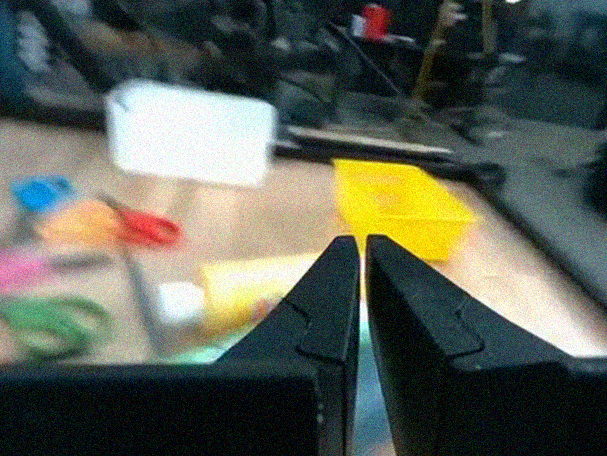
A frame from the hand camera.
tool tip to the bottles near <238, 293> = 250 millimeters.
